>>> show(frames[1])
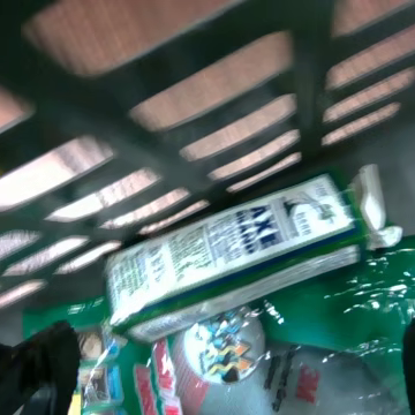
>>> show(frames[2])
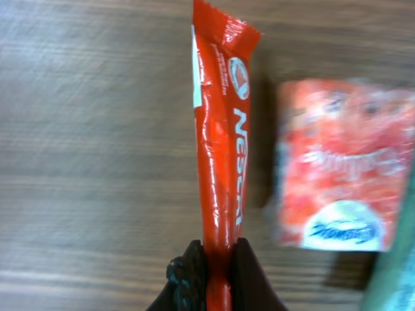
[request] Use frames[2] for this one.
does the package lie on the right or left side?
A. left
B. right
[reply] B
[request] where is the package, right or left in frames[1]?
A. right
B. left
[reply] A
